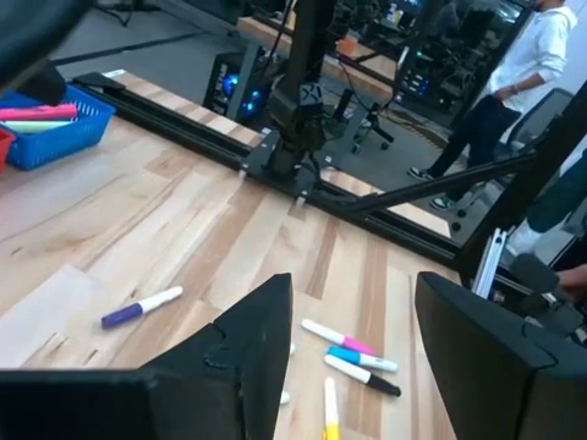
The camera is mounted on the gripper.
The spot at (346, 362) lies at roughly 42.7 centimetres from the camera.
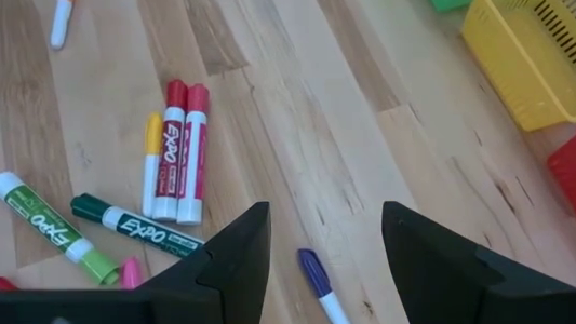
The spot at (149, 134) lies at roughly 29.3 centimetres from the camera.
